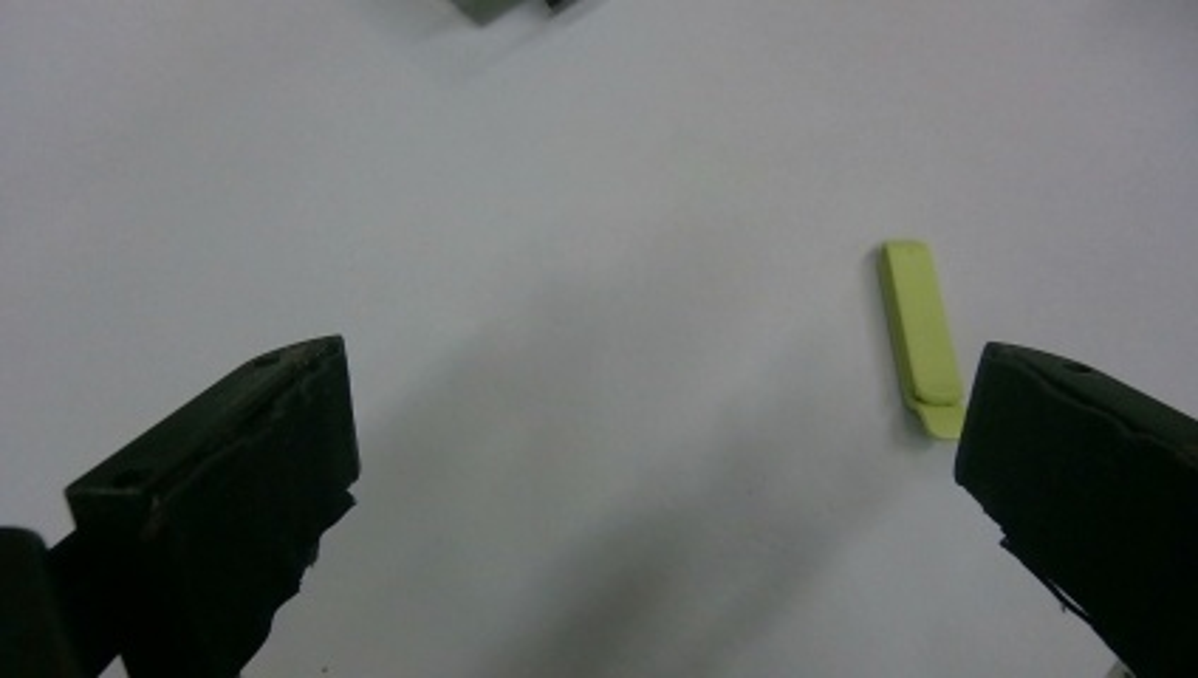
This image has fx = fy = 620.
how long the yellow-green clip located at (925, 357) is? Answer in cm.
Approximately 6.3 centimetres.
